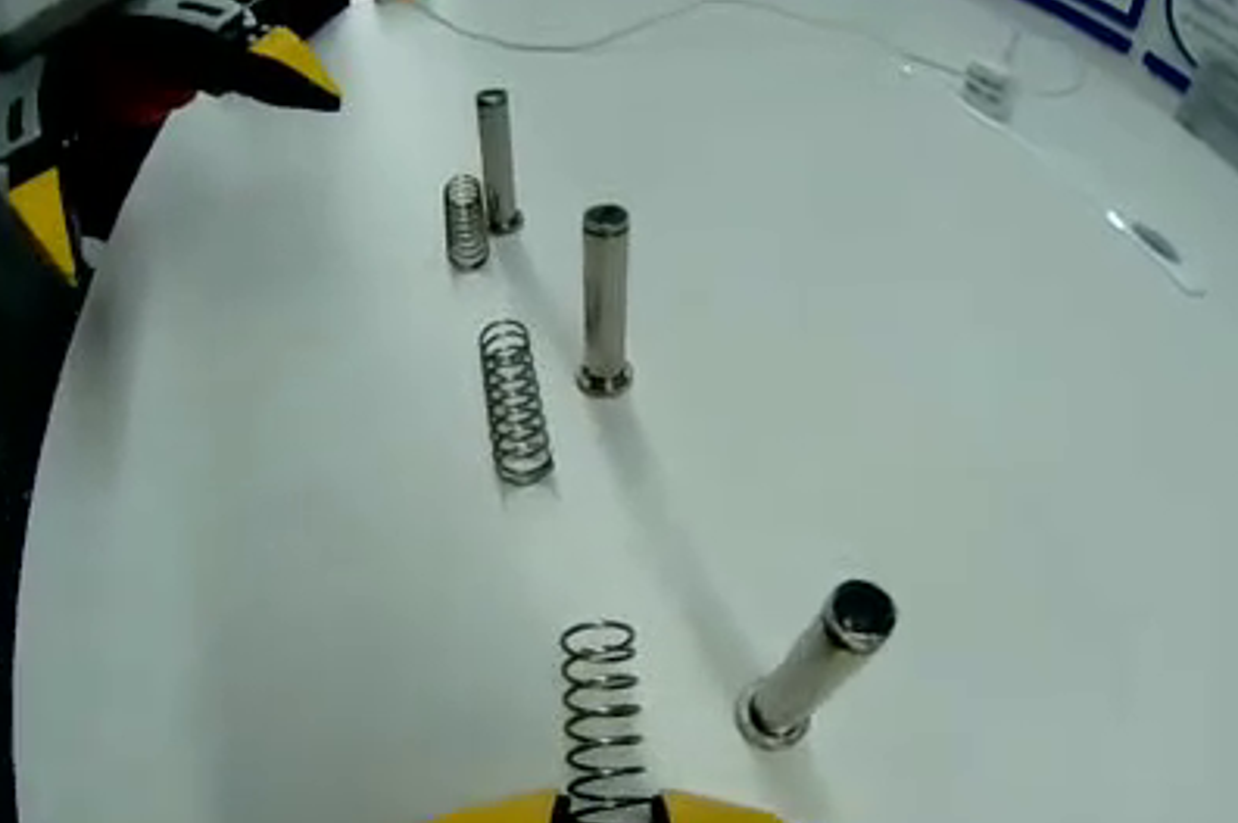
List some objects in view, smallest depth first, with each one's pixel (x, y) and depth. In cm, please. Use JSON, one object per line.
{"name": "silver metal pin", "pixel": [855, 621], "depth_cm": 9.4}
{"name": "silver metal pin", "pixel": [606, 369], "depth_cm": 18.6}
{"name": "silver metal pin", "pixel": [494, 110], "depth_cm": 19.8}
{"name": "white power adapter", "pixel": [990, 88], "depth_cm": 34.8}

